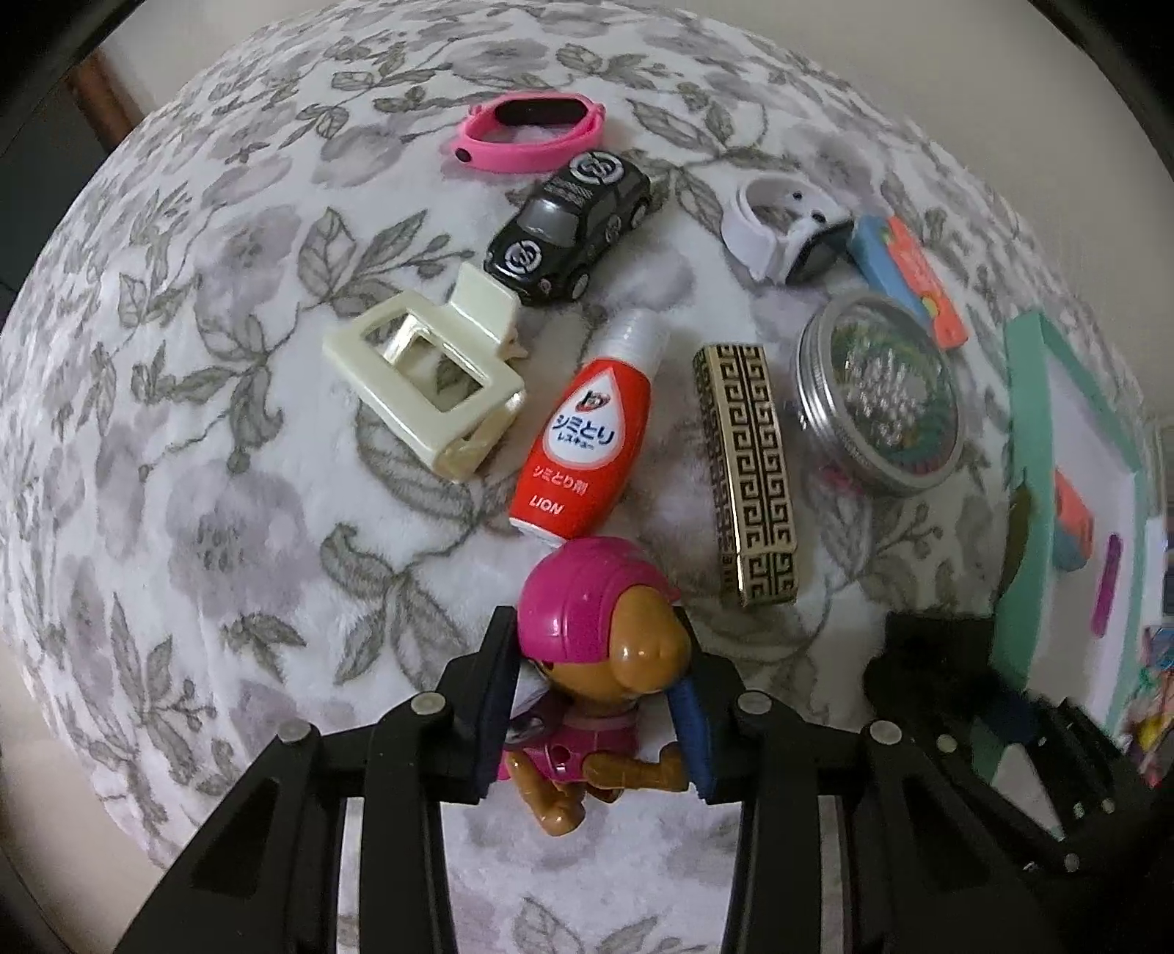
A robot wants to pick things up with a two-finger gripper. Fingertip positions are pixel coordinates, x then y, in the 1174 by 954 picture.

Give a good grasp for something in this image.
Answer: [[710, 182], [855, 281]]

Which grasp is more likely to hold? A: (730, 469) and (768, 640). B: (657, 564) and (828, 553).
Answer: B

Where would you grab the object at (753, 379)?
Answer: [[693, 345], [768, 616]]

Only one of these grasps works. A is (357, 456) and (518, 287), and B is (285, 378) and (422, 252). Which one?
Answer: A

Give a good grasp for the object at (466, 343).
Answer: [[347, 473], [547, 285]]

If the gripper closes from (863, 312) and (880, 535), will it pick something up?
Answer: Yes

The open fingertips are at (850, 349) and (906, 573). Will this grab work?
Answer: No

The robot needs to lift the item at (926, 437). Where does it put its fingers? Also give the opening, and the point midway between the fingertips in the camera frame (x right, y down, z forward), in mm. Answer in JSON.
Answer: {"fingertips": [[796, 300], [909, 518]], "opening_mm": 90, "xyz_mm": [98, -35, 138]}

